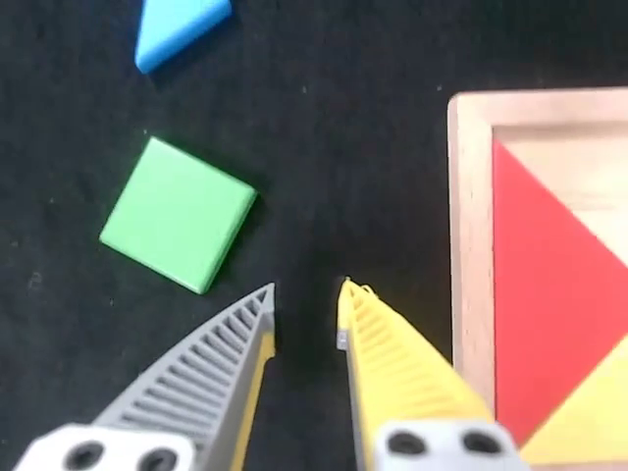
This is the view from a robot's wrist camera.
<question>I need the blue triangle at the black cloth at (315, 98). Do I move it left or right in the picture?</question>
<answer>right</answer>
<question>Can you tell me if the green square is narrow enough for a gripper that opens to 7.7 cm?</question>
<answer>yes</answer>
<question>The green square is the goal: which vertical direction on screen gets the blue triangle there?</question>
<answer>down</answer>
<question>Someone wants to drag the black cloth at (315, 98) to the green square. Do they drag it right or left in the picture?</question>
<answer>left</answer>
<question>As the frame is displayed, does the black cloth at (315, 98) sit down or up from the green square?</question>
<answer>up</answer>
